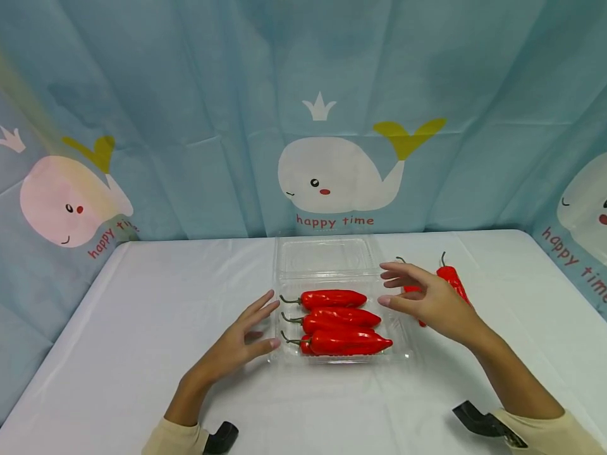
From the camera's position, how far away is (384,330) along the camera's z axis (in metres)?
0.533

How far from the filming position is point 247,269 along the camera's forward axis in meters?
0.666

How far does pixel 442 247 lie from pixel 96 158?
0.759 meters

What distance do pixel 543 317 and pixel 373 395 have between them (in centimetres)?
35.6

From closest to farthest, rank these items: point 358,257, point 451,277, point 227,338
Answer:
1. point 227,338
2. point 451,277
3. point 358,257

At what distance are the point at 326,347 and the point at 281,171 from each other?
0.378 m

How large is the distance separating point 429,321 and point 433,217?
1.288ft

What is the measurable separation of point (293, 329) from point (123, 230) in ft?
1.735

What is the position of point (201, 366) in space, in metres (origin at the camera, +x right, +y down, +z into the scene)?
(-0.149, 0.224, 0.417)

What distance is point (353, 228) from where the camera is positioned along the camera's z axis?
0.722m

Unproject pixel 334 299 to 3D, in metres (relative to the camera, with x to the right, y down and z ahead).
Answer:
(0.058, 0.152, 0.561)

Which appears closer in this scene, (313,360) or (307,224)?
(313,360)

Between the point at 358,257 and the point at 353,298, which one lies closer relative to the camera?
the point at 353,298

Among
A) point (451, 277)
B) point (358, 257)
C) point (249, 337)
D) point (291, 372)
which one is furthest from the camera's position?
point (358, 257)

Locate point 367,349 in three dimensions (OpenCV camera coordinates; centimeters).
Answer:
(9.8, 21.0, 46.3)

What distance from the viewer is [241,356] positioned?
420 mm

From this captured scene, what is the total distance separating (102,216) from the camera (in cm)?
67.3

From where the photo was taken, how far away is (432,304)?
0.403 meters

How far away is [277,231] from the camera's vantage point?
0.733 m

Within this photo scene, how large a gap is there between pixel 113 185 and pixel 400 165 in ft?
1.957

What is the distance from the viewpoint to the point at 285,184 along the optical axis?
2.103ft

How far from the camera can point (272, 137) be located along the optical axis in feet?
1.813

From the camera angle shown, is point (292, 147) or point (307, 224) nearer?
point (292, 147)
